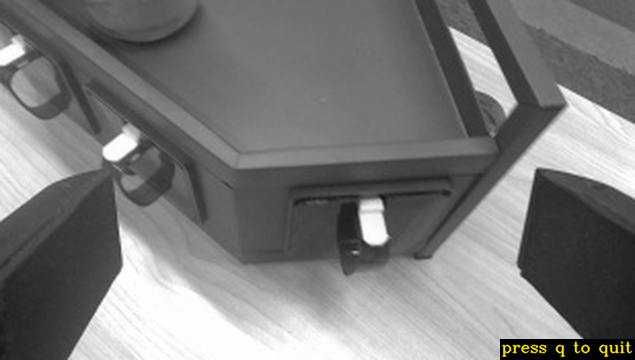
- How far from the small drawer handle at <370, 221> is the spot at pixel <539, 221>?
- 12.3 cm
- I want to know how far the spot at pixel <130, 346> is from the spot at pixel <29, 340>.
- 22.7 cm
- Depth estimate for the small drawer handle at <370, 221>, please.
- 21.4 cm
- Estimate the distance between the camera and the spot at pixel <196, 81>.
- 22.5 cm
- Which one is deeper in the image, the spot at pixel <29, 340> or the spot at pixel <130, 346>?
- the spot at pixel <130, 346>
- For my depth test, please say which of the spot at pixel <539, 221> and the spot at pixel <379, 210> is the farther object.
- the spot at pixel <379, 210>
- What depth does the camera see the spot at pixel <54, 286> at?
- 6.8 cm
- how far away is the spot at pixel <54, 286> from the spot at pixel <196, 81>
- 17.3 cm
